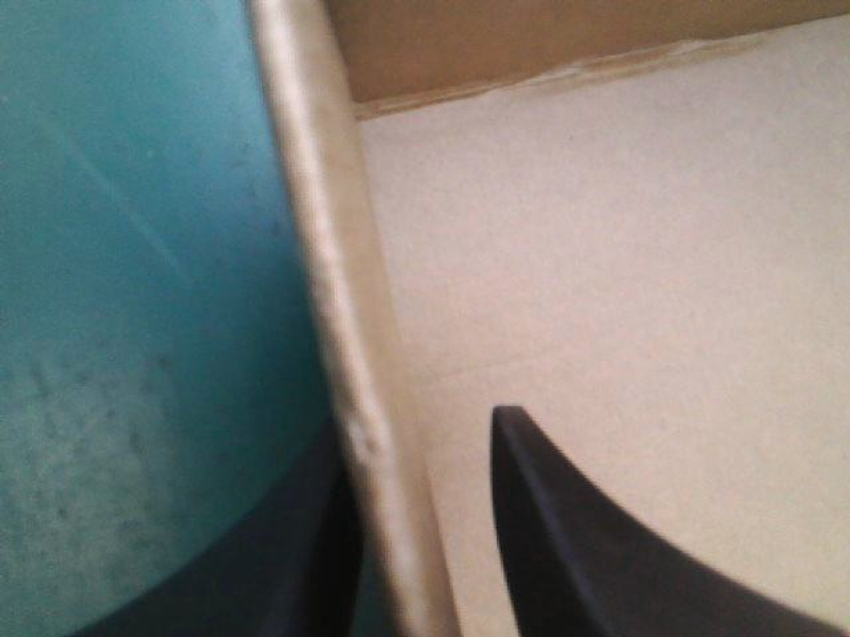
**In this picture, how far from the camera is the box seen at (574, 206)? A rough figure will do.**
The photo places the box seen at (574, 206) at a depth of 168 mm.

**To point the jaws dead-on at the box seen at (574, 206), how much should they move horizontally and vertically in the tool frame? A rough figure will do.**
The planar move that aligns the end effector with the box seen at (574, 206) is 38 mm to the right and 31 mm up.

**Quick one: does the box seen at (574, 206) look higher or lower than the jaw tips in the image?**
The box seen at (574, 206) is higher in the image.

